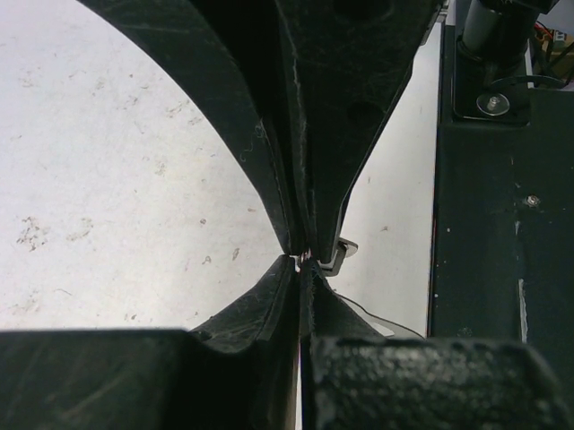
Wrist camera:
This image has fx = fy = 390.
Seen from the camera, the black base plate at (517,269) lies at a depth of 28.6 centimetres.
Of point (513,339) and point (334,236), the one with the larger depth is point (513,339).
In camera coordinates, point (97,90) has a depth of 44.6 centimetres.
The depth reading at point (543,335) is 26.1 centimetres.
